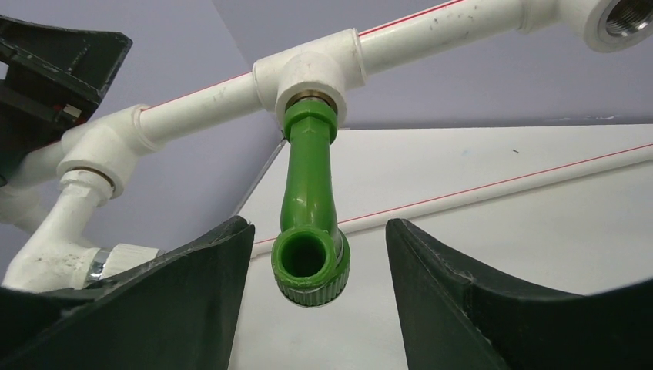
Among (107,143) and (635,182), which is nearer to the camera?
(107,143)

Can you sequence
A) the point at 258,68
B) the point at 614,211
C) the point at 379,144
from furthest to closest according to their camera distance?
the point at 379,144
the point at 614,211
the point at 258,68

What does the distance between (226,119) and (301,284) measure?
13.9cm

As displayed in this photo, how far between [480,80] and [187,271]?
65.0 centimetres

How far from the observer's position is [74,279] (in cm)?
16.3

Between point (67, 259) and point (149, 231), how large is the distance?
49.5 cm

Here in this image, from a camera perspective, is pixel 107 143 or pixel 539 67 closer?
pixel 107 143

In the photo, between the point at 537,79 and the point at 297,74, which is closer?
the point at 297,74

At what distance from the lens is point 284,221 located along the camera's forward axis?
0.412ft

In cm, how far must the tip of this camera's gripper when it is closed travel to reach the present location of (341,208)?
49.3

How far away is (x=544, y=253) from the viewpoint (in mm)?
453

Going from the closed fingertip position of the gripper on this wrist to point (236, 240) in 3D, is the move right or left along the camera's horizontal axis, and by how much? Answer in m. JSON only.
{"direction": "left", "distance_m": 0.030}

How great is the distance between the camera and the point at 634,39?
149mm

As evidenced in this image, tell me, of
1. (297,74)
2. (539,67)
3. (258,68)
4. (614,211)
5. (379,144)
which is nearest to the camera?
(297,74)

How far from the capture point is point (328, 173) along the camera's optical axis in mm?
141

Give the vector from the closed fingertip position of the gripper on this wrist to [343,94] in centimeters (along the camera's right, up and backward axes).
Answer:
(1.3, 6.4, -2.3)

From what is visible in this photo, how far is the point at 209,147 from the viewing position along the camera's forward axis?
730 millimetres

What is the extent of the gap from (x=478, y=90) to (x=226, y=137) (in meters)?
0.544

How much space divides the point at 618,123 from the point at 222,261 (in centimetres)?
72.2

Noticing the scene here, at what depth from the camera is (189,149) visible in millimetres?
684

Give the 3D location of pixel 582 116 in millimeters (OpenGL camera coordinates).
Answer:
(459, 119, -583)

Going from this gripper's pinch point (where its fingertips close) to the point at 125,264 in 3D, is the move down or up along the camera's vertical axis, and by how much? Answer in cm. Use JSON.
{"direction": "down", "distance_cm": 2.3}

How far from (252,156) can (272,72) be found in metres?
0.682

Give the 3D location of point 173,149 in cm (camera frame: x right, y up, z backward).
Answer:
(-29.5, 6.6, -65.0)

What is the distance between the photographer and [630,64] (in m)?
0.499

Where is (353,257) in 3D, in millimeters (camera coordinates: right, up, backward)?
(50, -124, -556)

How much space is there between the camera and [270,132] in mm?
915
